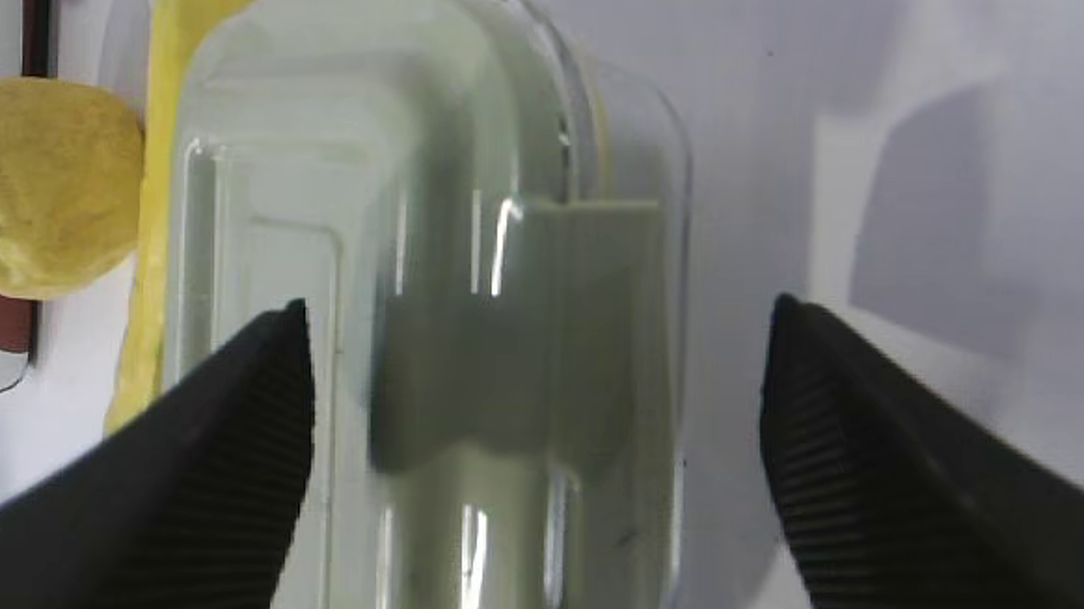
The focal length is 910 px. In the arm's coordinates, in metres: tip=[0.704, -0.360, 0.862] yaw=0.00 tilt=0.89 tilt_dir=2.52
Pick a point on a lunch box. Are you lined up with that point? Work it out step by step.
Lunch box: at (436, 319)
Where the gripper would land, going straight down: (533, 362)
Offset right in the image ≈ -0.006 m
Offset up in the image ≈ 0.007 m
Image right, in the arm's axes = (cos(yaw), sin(yaw)) = (cos(0.00), sin(0.00)) = (1.000, 0.000)
Image up, in the arm's axes = (-sin(yaw), cos(yaw)) = (0.000, 1.000)
Move = offset right × image right + offset up × image up = -0.006 × (1.000, 0.000) + 0.007 × (0.000, 1.000) = (-0.006, 0.007) m
Target = tip + move = (0.704, -0.360) + (-0.006, 0.007) = (0.698, -0.353) m
Length of the move = √((-0.006)² + 0.007²) = 0.009 m
Lined up (within 0.02 m)? 0.009 < 0.02, so yes
